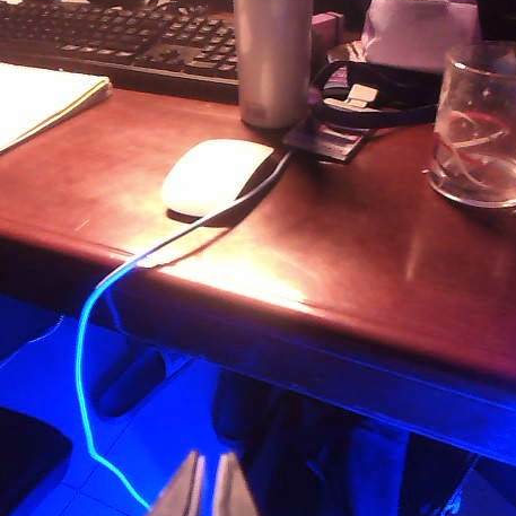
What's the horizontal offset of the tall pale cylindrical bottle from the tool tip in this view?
0.016 metres to the right, approximately.

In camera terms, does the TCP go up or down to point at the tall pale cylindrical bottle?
Shift up, then it points at the tall pale cylindrical bottle.

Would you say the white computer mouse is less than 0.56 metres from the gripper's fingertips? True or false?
True.

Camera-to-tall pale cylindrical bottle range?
Its depth is about 0.429 metres.

